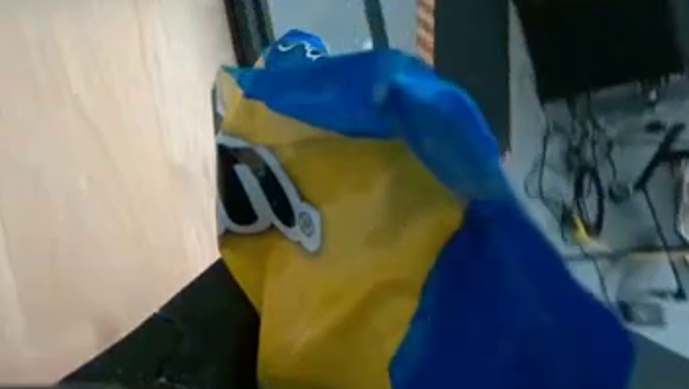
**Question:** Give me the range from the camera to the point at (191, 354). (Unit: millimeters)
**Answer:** Around 64 millimeters.

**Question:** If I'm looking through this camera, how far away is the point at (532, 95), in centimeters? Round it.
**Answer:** Around 230 centimeters.

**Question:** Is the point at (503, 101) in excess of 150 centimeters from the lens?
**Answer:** Yes.

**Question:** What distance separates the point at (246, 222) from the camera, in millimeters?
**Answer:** Around 78 millimeters.

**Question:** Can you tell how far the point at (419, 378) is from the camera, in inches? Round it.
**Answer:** Around 3 inches.

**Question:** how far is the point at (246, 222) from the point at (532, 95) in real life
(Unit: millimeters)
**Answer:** Around 2347 millimeters.

